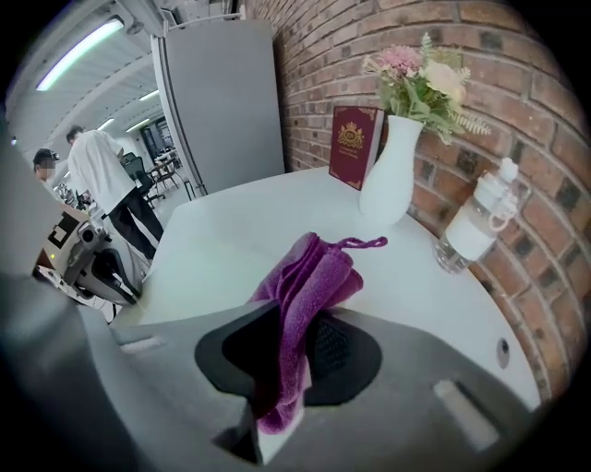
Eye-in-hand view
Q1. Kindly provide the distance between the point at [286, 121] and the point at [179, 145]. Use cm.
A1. 61.0 centimetres

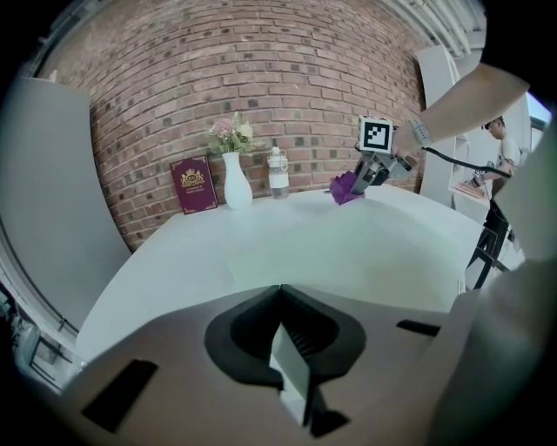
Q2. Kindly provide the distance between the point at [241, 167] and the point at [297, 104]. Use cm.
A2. 37.4 centimetres

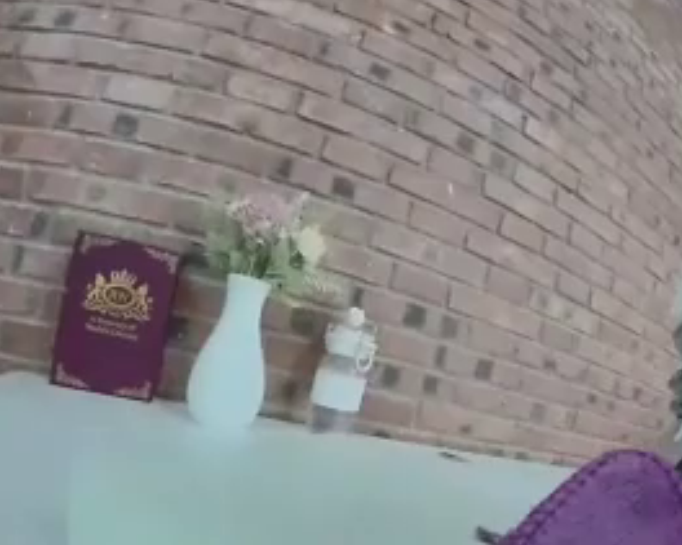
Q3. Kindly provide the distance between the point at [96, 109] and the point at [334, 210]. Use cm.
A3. 42.8 centimetres

